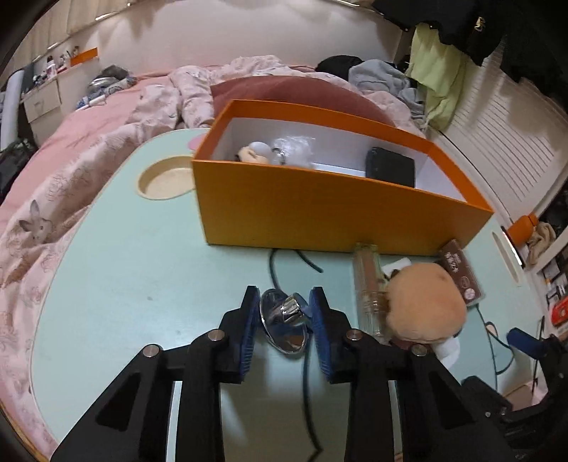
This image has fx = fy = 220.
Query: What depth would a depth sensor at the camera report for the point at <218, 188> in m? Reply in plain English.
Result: It's about 0.110 m away.
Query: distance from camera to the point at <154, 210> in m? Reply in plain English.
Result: Around 0.163 m.
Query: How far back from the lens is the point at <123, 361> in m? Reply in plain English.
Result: The camera is 0.087 m from the point at <123, 361>.
